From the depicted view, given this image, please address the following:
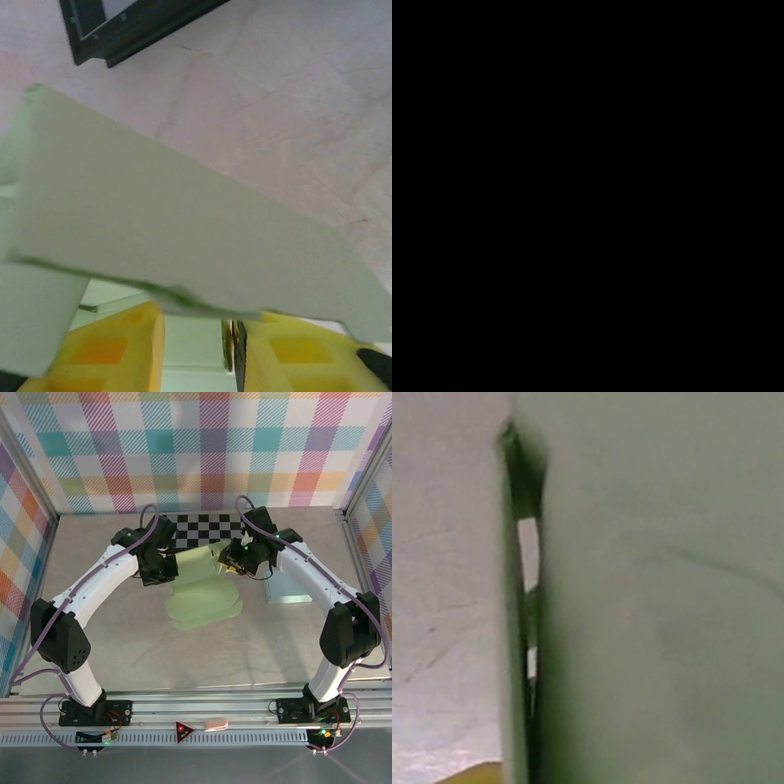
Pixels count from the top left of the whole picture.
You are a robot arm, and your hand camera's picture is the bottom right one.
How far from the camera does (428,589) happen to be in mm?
255

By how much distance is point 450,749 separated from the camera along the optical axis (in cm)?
27.3

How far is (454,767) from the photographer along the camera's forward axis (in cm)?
27.5

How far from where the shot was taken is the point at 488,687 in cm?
27.3

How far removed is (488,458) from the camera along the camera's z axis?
248 millimetres

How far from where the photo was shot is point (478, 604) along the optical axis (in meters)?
0.260

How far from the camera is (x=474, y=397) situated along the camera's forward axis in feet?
0.789

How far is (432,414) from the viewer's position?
0.239 metres

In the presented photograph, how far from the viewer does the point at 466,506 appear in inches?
9.85
